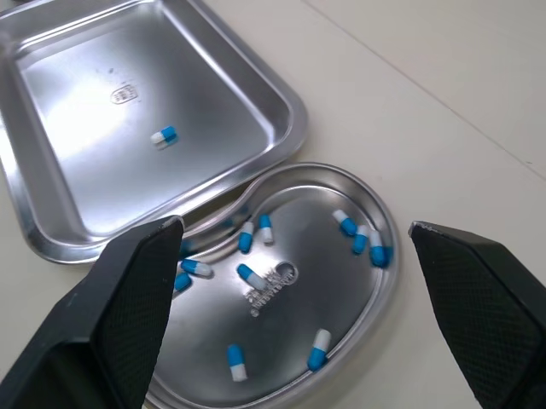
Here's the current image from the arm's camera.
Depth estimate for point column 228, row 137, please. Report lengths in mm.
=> 268 mm
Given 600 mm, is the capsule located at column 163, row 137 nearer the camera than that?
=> yep
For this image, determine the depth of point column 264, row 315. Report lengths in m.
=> 0.202 m
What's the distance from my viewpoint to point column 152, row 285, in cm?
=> 7.6 cm
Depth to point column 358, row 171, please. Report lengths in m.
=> 0.248 m
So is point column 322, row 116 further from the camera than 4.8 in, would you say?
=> yep
